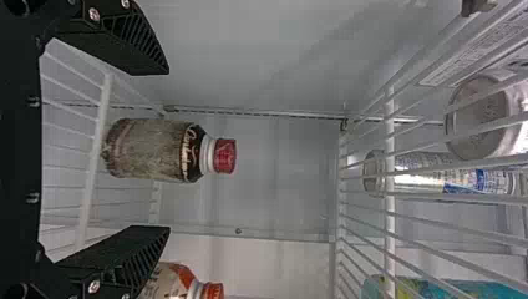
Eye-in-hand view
Between the red cap at (224, 160) and the red-capped bottle at (160, 150), the tinier object in reality is the red cap.
With the camera unmoved, the horizontal direction the red-capped bottle at (160, 150) must move in to be centred is right.
